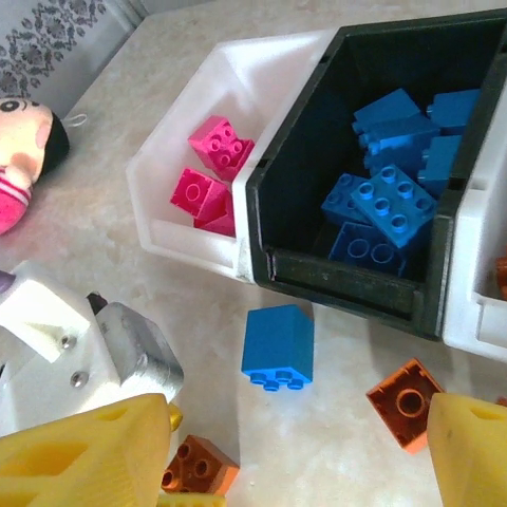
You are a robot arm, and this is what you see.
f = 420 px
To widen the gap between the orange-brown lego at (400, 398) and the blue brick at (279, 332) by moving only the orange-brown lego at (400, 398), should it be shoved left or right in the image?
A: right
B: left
A: right
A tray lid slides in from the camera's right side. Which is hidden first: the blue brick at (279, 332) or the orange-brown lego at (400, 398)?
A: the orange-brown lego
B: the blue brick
A: the orange-brown lego
